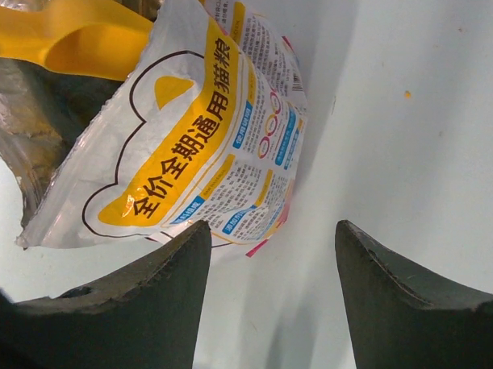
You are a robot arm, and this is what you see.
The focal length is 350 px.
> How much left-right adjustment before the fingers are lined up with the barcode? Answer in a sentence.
Measured sideways from the fingers, the position of the barcode is 0.024 m right.
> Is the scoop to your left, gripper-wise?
yep
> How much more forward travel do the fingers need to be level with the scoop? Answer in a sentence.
Along where the gripper points, the separation between its tips and the scoop is 0.131 m.
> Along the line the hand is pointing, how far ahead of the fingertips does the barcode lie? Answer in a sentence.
Looking down the gripper's axis, the fingertips are behind the barcode by 0.203 m.
